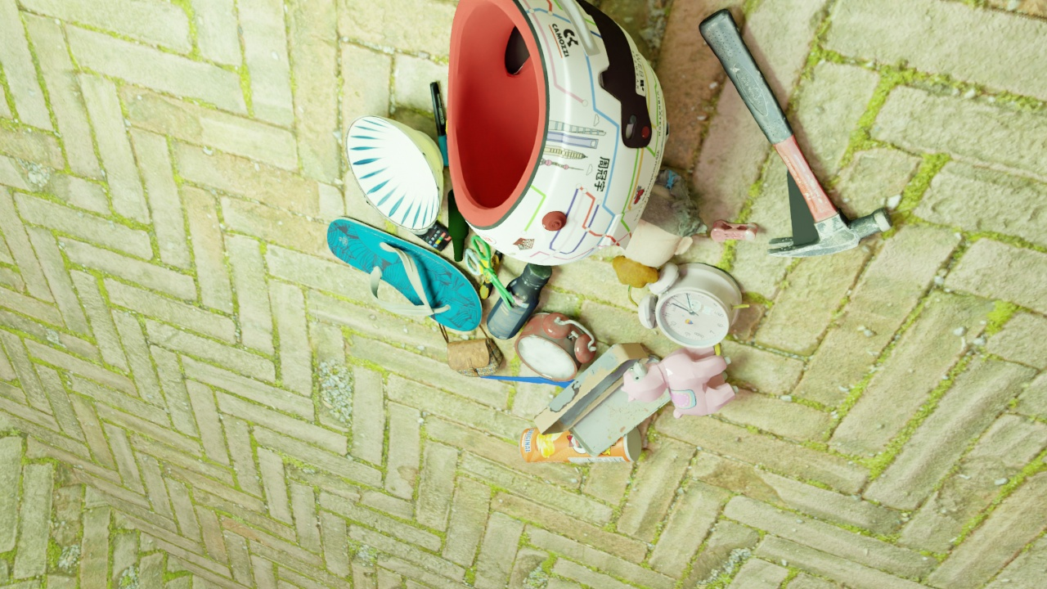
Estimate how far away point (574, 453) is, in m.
1.285
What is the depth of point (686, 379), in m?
1.065
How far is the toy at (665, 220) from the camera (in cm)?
97.9
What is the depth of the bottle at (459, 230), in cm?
112.6
